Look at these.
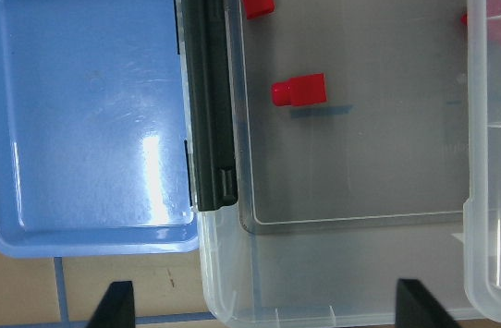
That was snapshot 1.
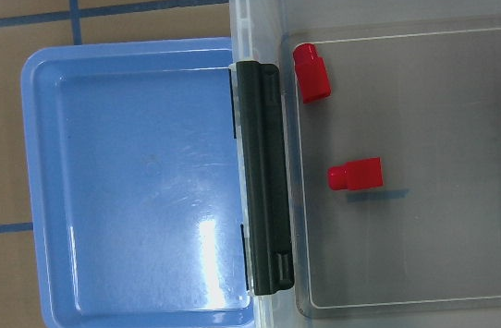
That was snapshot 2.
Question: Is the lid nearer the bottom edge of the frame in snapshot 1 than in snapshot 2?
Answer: no

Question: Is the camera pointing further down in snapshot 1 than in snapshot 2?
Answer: yes

